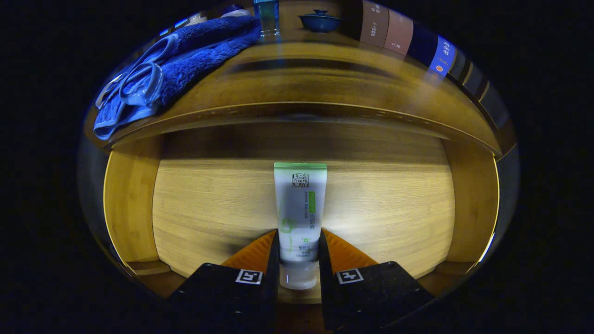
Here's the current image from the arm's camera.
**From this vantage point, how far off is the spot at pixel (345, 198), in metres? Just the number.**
0.158

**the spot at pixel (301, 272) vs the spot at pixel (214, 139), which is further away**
spot at pixel (214, 139)

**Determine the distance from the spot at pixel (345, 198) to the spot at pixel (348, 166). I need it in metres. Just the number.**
0.042

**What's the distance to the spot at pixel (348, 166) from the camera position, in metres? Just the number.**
0.168

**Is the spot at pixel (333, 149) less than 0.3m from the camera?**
Yes.

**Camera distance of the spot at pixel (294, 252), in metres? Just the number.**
0.115

